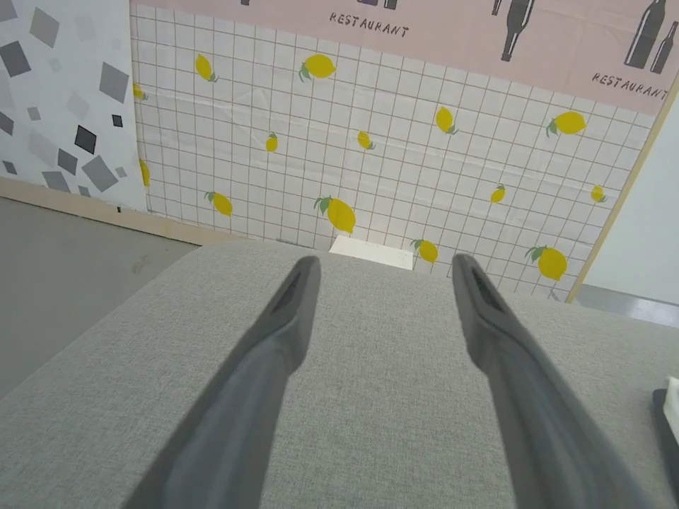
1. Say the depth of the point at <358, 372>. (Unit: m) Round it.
0.28 m
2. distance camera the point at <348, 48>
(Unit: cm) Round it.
77 cm
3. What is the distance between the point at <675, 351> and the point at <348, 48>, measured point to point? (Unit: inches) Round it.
31 in
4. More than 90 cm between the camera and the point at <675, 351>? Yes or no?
no
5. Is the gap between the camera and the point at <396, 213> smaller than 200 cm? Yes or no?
yes
